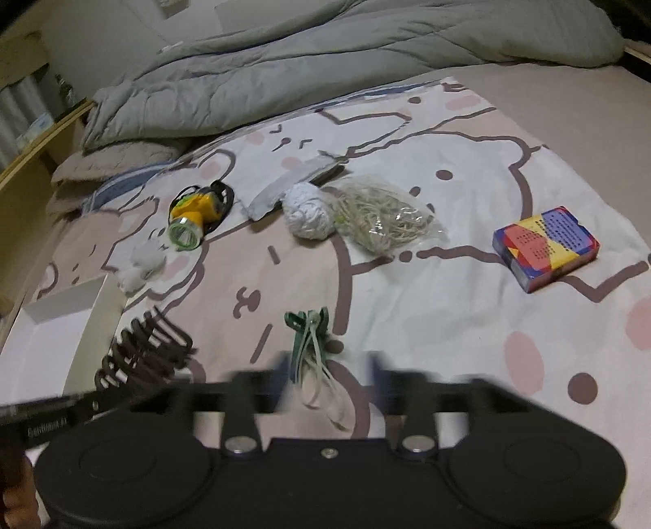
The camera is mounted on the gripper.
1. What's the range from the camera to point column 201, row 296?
0.300 m.
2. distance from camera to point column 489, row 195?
0.271 m.
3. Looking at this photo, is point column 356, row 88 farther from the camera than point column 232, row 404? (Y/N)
Y.
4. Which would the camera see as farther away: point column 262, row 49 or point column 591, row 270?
Point column 262, row 49.
